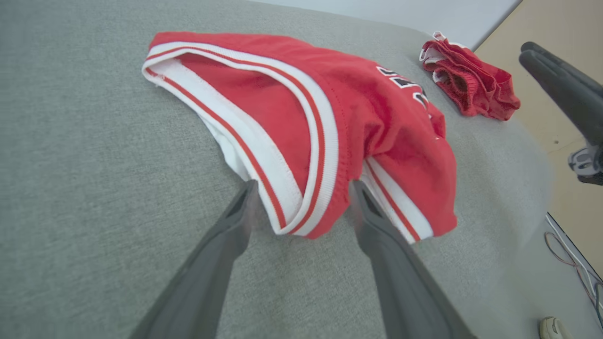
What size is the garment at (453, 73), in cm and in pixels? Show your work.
Real size ≈ 17.2 cm
Edge pixels: (420, 53), (514, 111)
Size in pixels = √((514 - 420)² + (111 - 53)²) = 110 px
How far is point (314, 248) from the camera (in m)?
0.15
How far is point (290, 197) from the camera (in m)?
0.12
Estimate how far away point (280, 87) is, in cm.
14.1
